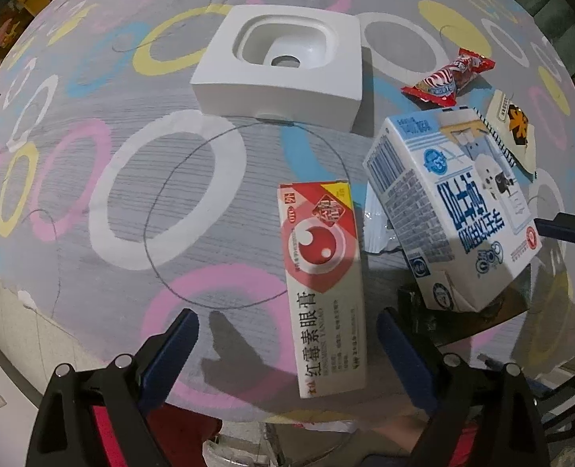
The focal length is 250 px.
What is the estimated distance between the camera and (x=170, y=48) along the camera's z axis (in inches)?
7.57

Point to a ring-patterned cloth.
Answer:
[92, 144]

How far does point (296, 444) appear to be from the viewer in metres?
0.522

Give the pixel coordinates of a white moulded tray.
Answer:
(286,64)

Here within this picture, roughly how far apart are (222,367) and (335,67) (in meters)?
0.232

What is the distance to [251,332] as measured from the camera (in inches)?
5.96

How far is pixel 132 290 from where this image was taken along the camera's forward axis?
15.2cm

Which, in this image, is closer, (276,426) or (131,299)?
(131,299)

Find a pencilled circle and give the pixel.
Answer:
[247,215]

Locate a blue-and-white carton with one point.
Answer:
(453, 207)

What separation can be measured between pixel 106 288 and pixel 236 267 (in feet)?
0.364

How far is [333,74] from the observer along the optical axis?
0.147m

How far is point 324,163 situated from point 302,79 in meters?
0.064

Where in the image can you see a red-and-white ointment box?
(324, 283)

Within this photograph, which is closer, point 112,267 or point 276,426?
point 112,267

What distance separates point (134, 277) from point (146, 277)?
0.011m

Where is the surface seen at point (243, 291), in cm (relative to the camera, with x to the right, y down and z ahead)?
(-2.9, 3.8, 15.5)

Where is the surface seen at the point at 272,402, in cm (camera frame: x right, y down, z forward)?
(-1.1, 12.3, 14.7)

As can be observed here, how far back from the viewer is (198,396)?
14.4 cm

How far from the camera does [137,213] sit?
15.9 cm

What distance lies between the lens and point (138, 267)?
15.5 centimetres

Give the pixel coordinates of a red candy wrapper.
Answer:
(449,80)
